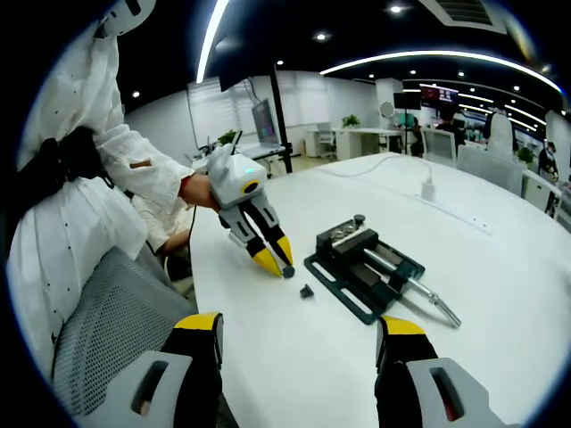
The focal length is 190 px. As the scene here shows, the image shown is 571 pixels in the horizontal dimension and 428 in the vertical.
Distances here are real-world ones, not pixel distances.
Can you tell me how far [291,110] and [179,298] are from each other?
5.234 metres

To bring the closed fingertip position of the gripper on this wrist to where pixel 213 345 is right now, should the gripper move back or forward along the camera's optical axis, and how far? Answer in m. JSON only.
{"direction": "back", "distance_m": 0.026}

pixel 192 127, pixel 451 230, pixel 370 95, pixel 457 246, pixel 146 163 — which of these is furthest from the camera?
pixel 370 95

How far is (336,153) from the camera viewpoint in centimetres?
410.2

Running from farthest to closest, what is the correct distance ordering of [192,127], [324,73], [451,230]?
[324,73]
[192,127]
[451,230]

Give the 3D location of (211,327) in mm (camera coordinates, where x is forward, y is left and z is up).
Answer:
(117, 62, -75)

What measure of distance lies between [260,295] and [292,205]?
301 millimetres

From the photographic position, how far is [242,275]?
11.72 inches

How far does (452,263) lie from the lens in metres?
0.238

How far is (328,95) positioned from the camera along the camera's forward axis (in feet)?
14.936

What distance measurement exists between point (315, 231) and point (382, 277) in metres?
0.179

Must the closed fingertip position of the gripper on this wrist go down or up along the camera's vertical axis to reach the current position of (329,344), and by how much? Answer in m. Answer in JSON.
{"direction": "down", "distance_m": 0.069}

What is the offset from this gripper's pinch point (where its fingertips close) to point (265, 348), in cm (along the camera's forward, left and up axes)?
(5.8, 3.8, -7.7)

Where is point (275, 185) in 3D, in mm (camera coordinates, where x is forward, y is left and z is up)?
(676, 72, 150)

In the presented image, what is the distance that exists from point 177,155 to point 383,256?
15.299 feet

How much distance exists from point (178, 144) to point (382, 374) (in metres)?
4.770

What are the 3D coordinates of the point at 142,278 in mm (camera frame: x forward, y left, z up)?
(187, 205, -69)

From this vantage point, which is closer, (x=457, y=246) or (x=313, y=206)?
(x=457, y=246)

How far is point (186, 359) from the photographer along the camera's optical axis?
0.247 feet

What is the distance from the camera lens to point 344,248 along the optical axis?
25.6 cm

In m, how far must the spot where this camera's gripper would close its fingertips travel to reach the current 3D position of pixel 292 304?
0.120

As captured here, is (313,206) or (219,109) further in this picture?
(219,109)

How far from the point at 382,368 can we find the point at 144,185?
38.0 cm

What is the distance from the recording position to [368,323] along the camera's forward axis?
19.0 centimetres

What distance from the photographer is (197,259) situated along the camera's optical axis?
35.0 cm

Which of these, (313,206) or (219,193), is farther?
(313,206)

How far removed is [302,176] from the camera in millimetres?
745
